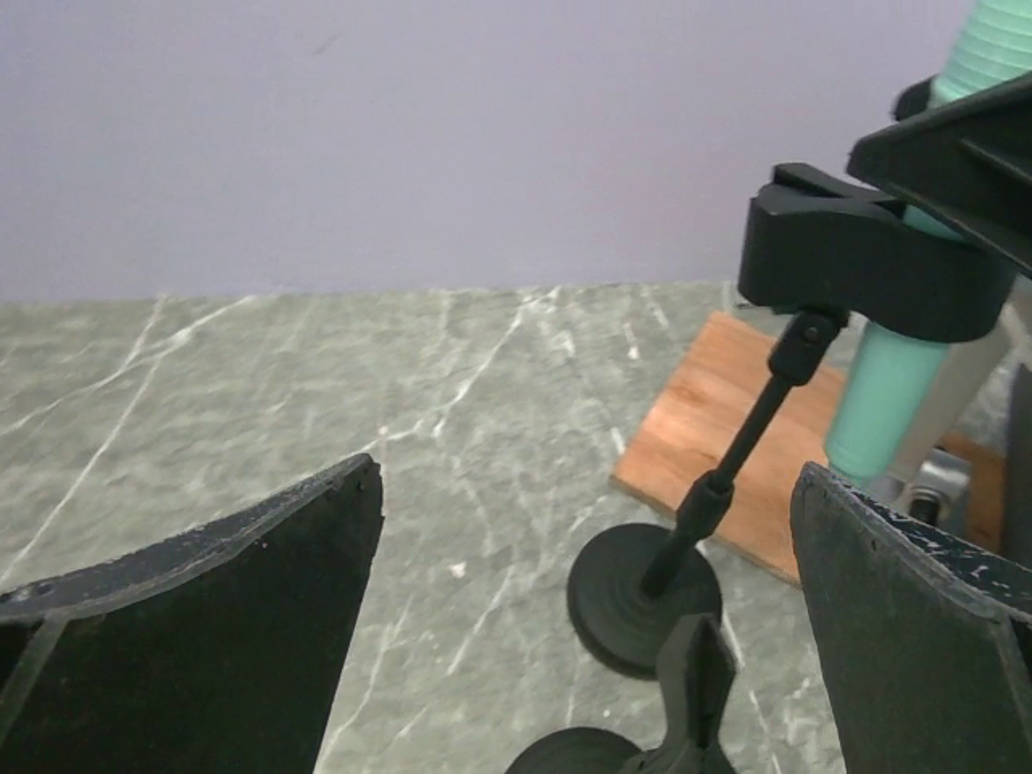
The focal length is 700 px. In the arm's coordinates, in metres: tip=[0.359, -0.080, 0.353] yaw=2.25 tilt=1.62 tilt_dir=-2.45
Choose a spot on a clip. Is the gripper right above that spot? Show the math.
Clip: at (868, 266)
Going straight down, the gripper lands: below the image
Offset right in the image: about 0.101 m
Offset up in the image: about 0.115 m
Image right, in the arm's axes = (cos(yaw), sin(yaw)) = (cos(2.25), sin(2.25)) = (-0.628, 0.778)
Image up, in the arm's axes = (-sin(yaw), cos(yaw)) = (-0.778, -0.628)
Move = offset right * image right + offset up * image up = 0.101 * (-0.628, 0.778) + 0.115 * (-0.778, -0.628) = (-0.153, 0.006) m
Target = tip + move = (0.359, -0.080) + (-0.153, 0.006) = (0.206, -0.074) m
Length of the move = sqrt((-0.153)^2 + 0.006^2) = 0.153 m
Lined up (within 0.02 m)? 0.153 >= 0.02, so no
